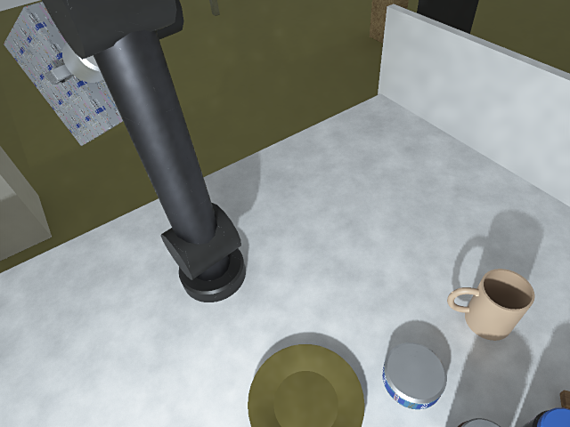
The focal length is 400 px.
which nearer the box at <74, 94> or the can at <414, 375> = can
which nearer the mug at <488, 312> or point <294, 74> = mug at <488, 312>
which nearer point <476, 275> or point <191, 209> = point <191, 209>
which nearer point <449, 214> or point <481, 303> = point <481, 303>
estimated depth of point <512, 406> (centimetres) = 54.6
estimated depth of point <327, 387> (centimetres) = 57.9
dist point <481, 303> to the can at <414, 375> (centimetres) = 14.3
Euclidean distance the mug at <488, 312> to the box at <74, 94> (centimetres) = 76.9
